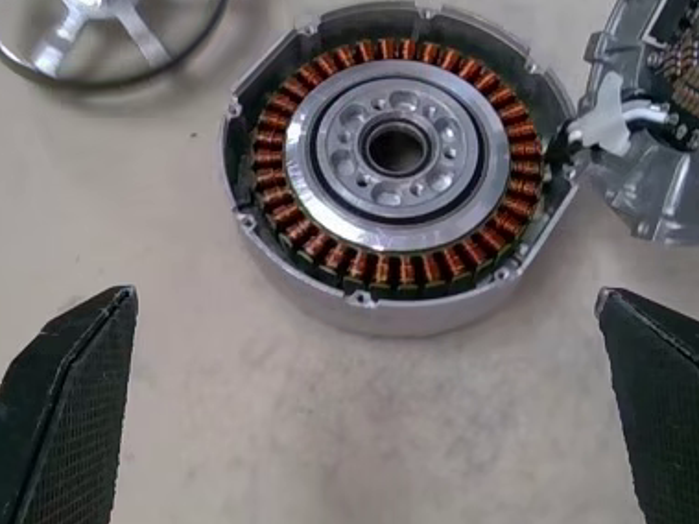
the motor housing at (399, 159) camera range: 7.5 in
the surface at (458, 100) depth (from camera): 7.7 in
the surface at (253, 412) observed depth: 7.3 in
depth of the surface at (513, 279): 6.9 in
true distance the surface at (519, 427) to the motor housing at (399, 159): 2.9 in
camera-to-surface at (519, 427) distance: 7.3 in
